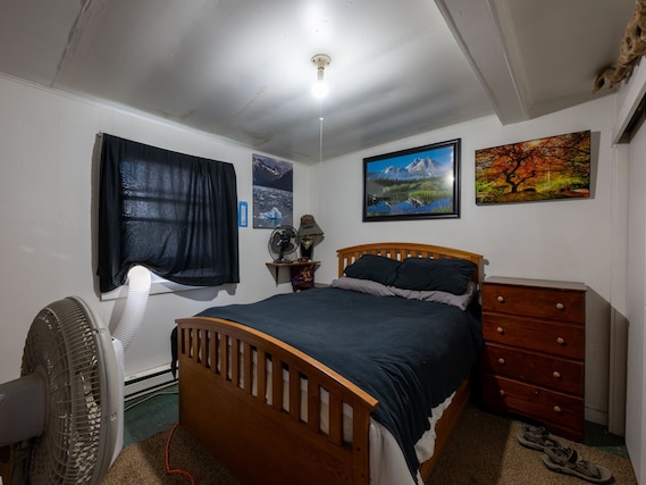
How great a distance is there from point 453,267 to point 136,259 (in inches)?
102

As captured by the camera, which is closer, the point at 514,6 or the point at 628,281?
the point at 514,6

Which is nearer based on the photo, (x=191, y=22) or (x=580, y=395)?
(x=191, y=22)

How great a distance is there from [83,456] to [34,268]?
2.07 m

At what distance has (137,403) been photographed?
212cm

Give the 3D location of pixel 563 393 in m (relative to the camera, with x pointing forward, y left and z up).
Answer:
(1.86, -1.48, -0.94)

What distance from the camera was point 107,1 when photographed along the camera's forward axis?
1.23 meters

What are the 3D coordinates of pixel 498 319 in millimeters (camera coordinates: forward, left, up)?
(2059, -1215, -537)

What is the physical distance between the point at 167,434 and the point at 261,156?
2.75m

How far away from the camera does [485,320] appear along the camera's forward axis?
2113 mm

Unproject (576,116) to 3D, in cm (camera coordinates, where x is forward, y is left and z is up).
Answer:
(218, -183, 92)

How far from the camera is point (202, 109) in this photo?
2275mm

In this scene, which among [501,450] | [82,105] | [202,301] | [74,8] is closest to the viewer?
[74,8]

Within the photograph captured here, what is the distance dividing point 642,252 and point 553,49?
1.21 m

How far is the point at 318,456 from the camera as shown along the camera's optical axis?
1.06 metres

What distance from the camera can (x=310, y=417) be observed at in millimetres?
1084

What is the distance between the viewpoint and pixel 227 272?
2898 millimetres

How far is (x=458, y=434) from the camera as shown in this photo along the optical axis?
1854mm

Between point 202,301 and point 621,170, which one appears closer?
point 621,170

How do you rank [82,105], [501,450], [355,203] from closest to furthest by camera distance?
1. [501,450]
2. [82,105]
3. [355,203]

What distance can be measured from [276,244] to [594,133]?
115 inches

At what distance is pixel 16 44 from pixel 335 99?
6.24 feet

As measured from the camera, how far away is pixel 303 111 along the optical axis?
2.39 m
